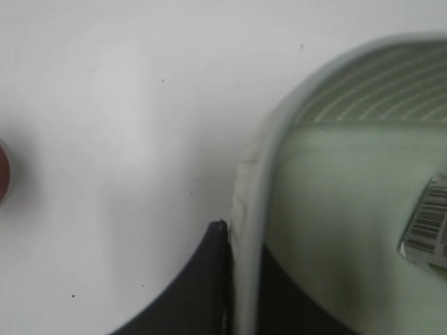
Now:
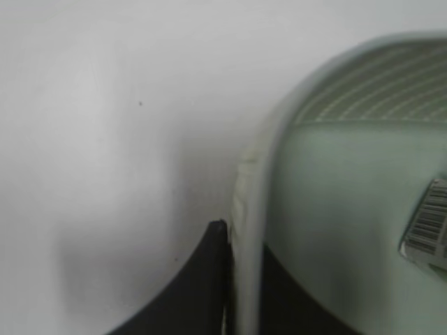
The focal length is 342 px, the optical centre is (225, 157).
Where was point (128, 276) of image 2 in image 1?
[163, 208]
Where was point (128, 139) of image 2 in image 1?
[161, 110]
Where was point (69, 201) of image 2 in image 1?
[121, 154]
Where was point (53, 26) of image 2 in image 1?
[108, 30]
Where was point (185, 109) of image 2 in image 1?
[202, 88]
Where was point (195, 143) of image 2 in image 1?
[209, 112]
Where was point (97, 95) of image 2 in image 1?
[139, 78]
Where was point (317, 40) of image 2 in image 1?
[297, 35]
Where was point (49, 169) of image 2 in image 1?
[107, 132]
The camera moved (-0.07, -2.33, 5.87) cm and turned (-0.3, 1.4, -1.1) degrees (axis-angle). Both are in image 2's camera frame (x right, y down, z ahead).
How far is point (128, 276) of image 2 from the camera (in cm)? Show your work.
Match in image 1: (163, 208)
Lens distortion: small
Without the rotation = (163, 208) rotated by (0.3, -1.4, 1.1) degrees = (153, 205)
Shift in y = 205 - 276 = -71 px
Pixels from centre = 205 - 157 = 48 px
Depth = (focal length · move down - pixels from centre · move ahead) / shift = (342 · (-2.33) - 48 · 5.87) / (-71) = (-796.86 - 281.76) / (-71) = -1078.62 / (-71) = 15.2 cm
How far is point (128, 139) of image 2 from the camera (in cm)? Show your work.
Match in image 1: (161, 110)
Lens distortion: small
Without the rotation = (161, 110) rotated by (0.3, -1.4, 1.1) degrees = (153, 107)
Shift in y = 107 - 139 = -32 px
Pixels from centre = 107 - 157 = -50 px
Depth = (focal length · move down - pixels from centre · move ahead) / shift = (342 · (-2.33) - (-50) · 5.87) / (-32) = (-796.86 - (-293.5)) / (-32) = -503.36 / (-32) = 15.7 cm
